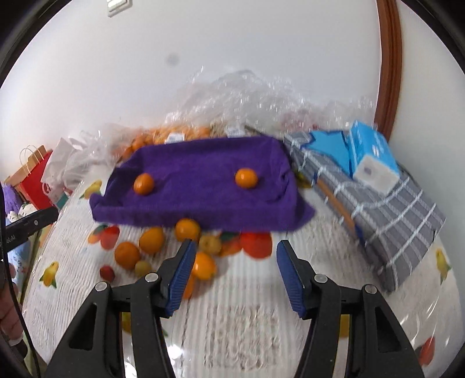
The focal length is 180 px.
Distance (the blue tissue pack at (372, 157), the smaller orange kumquat at (246, 178)) (cm) = 21.4
depth of the purple towel (cm) = 36.6
more distant of the blue tissue pack / the mandarin = mandarin
